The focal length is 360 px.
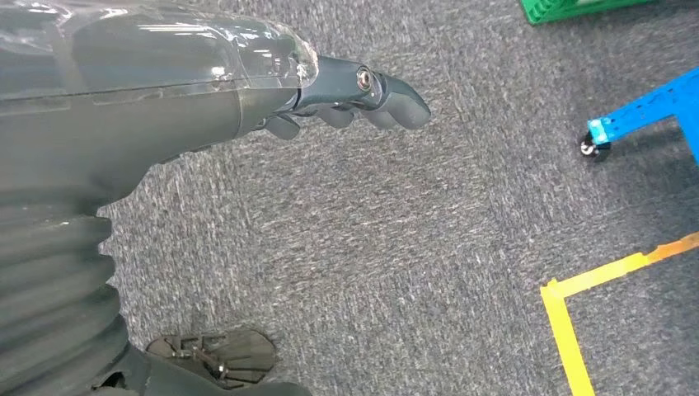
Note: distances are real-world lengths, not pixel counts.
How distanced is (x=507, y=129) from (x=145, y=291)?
2.327 ft

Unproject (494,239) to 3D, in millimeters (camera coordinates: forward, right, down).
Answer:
(659, 267, 71)

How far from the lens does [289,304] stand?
59.5cm

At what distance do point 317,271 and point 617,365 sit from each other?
1.868 feet

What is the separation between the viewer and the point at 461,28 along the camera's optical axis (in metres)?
0.718

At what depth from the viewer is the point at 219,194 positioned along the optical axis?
62.6 centimetres

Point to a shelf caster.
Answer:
(589, 147)

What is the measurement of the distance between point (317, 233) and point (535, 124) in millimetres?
475

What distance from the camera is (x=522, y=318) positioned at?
64.4 centimetres

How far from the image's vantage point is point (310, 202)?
64.5 centimetres

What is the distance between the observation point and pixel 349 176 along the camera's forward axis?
66.2cm

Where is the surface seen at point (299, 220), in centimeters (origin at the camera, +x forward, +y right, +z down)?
(63.2, -9.0, 3.4)

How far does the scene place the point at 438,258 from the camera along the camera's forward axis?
64.9 centimetres

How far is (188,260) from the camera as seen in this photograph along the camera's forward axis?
0.592 meters

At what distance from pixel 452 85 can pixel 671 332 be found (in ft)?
2.027
